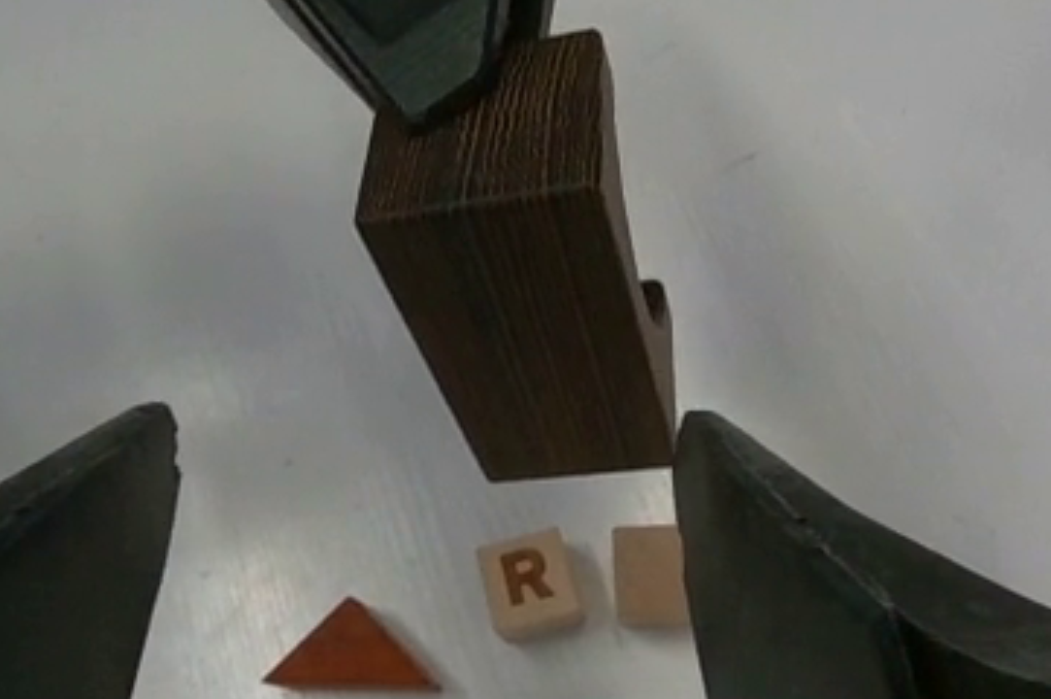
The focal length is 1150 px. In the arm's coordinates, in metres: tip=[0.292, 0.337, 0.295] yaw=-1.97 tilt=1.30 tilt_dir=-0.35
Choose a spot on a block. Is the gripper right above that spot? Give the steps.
Block: pixel (528, 286)
Going straight down, the gripper lands at: (575, 668)
Error right in the picture ≈ 0.016 m, ignoring height (the point only appears left of the landing spot because of the viewpoint)
Error up in the picture ≈ 0.013 m
Picture right, in the arm's axes = (cos(yaw), sin(yaw)) = (cos(-1.97), sin(-1.97)) = (-0.389, -0.921)
Picture up, in the arm's axes = (-sin(yaw), cos(yaw)) = (0.921, -0.389)
Move = error right * picture right + error up * picture up = 0.016 * (-0.389, -0.921) + 0.013 * (0.921, -0.389) = (0.006, -0.020) m
Goal = tip + move = (0.292, 0.337) + (0.006, -0.020) = (0.298, 0.317) m
Distance to move = sqrt(0.006^2 + (-0.020)^2) = 0.021 m
Lined up (within 0.02 m)? 0.021 >= 0.02, so no
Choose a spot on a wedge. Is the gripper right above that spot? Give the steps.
Wedge: pixel (353, 650)
Going straight down, the gripper lands at: (575, 668)
Error right in the picture ≈ -0.073 m
Error up in the picture ≈ 0.004 m
Picture right, in the arm's axes = (cos(yaw), sin(yaw)) = (cos(-1.97), sin(-1.97)) = (-0.389, -0.921)
Picture up, in the arm's axes = (-sin(yaw), cos(yaw)) = (0.921, -0.389)
Move = error right * picture right + error up * picture up = -0.073 * (-0.389, -0.921) + 0.004 * (0.921, -0.389) = (0.032, 0.066) m
Goal = tip + move = (0.292, 0.337) + (0.032, 0.066) = (0.324, 0.403) m
Distance to move = sqrt(0.032^2 + 0.066^2) = 0.073 m
Lined up (within 0.02 m)? 0.073 >= 0.02, so no
